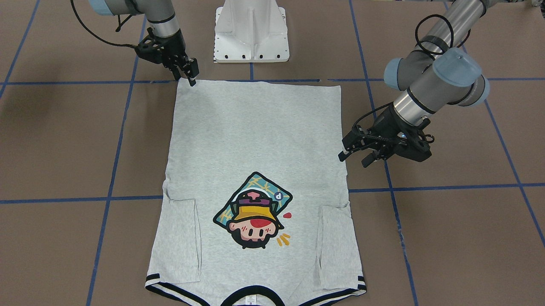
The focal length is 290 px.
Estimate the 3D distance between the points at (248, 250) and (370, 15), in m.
0.99
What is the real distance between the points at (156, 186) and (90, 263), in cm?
24.3
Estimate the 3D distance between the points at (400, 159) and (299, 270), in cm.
45.3
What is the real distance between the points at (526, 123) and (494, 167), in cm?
23.3
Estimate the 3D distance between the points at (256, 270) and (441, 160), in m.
0.64
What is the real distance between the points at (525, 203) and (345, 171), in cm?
53.0
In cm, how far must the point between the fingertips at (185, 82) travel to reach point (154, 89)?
10.7
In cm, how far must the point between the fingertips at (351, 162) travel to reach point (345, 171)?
12.8
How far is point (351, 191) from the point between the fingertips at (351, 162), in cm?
13.6
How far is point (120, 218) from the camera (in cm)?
78.7
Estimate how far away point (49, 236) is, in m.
0.76
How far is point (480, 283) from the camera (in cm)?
75.6
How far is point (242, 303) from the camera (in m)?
0.71
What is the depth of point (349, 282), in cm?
72.0
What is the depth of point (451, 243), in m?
0.80
